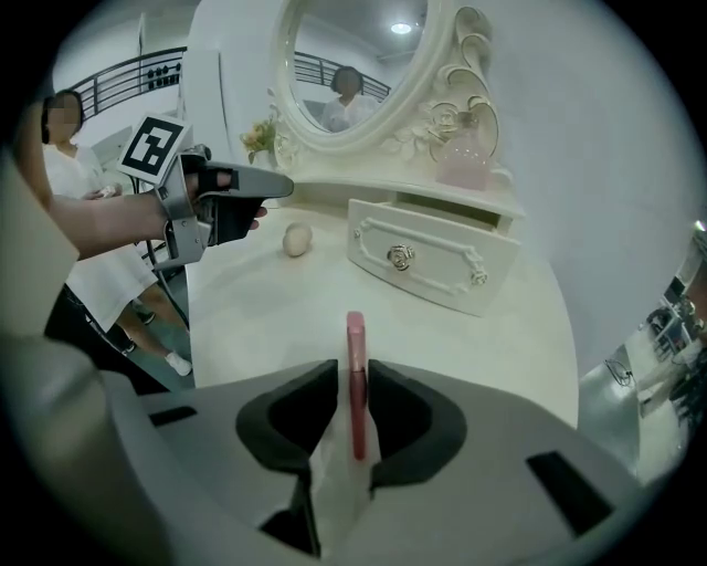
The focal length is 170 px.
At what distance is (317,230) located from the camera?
30.8cm

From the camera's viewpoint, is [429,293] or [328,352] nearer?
[328,352]

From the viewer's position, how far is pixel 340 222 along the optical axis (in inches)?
13.10

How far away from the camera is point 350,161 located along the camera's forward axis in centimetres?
35.4

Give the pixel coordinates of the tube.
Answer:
[356,343]

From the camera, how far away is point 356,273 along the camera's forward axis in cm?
19.7

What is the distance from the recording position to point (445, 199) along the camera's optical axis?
0.162 m

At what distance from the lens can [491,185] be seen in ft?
0.654

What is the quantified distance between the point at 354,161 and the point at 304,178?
0.126m

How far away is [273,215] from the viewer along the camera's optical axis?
42.8cm

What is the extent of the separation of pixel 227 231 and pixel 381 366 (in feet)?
0.777

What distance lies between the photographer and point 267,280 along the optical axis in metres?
0.197

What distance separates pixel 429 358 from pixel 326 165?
0.490 m

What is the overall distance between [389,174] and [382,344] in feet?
1.105

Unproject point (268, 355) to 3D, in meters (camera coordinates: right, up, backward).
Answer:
(-0.068, -0.061, -0.121)

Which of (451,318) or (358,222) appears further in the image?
(358,222)

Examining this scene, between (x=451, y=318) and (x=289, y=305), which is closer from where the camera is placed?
(x=451, y=318)

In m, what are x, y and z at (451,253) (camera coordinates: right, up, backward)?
(0.080, 0.022, -0.123)
